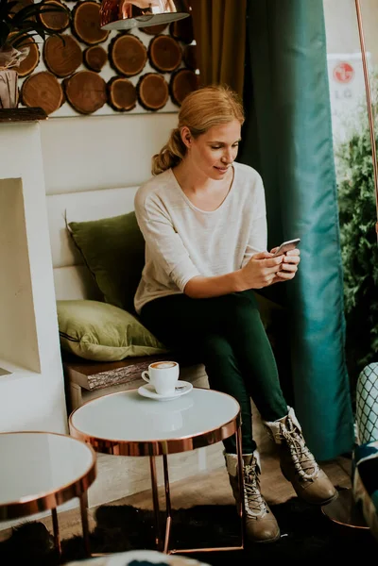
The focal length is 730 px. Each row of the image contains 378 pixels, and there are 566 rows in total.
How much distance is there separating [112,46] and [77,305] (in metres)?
1.09

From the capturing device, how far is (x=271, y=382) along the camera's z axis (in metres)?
2.12

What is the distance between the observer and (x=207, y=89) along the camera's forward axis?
7.64 feet

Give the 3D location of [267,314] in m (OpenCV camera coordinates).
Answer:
(0.28, 0.11, 2.57)

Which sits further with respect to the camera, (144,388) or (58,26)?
(58,26)

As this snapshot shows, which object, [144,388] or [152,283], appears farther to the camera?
[152,283]

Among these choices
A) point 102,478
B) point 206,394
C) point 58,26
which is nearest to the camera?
point 206,394

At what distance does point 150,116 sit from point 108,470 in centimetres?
146

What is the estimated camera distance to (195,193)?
7.80 feet

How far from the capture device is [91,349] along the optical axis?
2.26m

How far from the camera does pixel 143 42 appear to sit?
9.68 feet

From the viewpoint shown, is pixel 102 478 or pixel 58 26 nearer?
pixel 102 478

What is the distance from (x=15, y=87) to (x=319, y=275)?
1134 mm

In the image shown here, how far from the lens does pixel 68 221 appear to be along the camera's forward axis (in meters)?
2.77

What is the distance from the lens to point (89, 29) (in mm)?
2807

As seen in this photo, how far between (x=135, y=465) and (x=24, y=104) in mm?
1371

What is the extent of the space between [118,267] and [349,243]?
0.84m

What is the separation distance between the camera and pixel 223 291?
222cm

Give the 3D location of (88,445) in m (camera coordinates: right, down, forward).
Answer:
(-0.22, 0.36, 1.58)

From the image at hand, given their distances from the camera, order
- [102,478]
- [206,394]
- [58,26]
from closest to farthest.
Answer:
[206,394]
[102,478]
[58,26]

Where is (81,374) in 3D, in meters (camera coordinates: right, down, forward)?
(-0.33, 0.28, 2.22)

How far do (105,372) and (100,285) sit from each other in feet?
1.69

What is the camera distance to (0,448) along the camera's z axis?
5.35 ft
